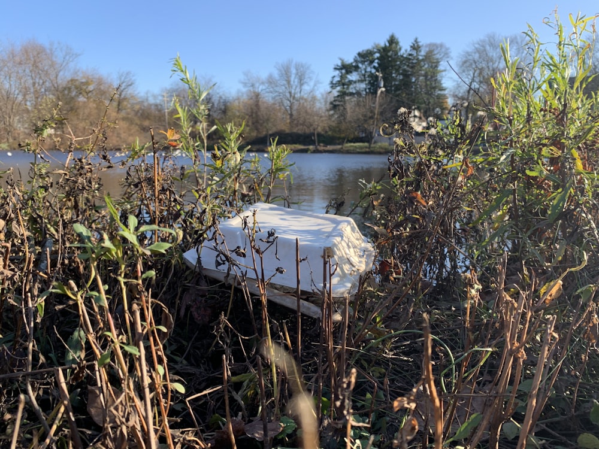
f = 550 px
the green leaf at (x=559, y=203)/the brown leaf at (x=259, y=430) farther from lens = green leaf
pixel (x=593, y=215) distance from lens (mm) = 820
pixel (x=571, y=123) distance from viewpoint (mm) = 815
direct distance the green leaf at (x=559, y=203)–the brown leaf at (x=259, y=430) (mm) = 498
